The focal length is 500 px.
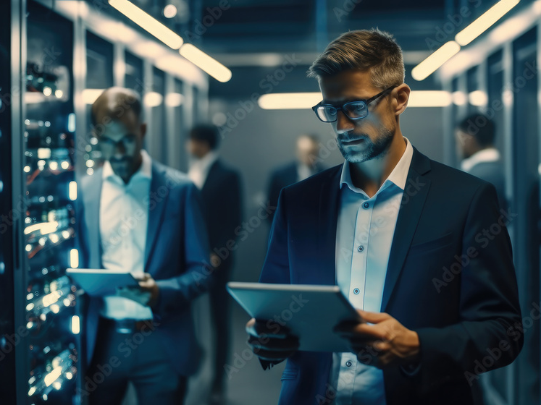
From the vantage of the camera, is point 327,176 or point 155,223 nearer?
point 327,176

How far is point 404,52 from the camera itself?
2.92 meters

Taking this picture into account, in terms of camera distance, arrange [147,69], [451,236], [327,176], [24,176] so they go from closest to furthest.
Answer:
[451,236], [327,176], [24,176], [147,69]

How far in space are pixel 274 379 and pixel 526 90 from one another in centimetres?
256

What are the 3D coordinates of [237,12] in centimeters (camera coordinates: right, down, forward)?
(-20, -120, 316)

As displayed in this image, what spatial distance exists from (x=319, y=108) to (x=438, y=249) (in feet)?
1.96

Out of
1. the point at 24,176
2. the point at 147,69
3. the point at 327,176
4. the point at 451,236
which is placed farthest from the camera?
the point at 147,69

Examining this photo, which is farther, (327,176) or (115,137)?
(115,137)

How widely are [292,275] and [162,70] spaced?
1.98m

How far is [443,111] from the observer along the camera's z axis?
9.47 feet

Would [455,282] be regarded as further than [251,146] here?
No

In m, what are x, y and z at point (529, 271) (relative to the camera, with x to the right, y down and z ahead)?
(1.65, 0.44, 3.07)

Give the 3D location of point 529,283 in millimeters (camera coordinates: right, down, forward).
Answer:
(1641, 513, 3060)

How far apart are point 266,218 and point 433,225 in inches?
65.9

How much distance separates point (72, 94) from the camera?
3016 millimetres

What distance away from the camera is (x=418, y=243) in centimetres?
148

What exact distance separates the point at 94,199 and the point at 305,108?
4.38 feet

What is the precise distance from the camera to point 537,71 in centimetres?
293

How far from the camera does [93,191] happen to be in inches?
112

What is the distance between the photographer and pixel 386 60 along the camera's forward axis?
161 centimetres

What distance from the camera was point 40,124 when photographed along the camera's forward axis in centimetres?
290

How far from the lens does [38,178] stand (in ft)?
9.50

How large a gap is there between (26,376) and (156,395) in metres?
0.72
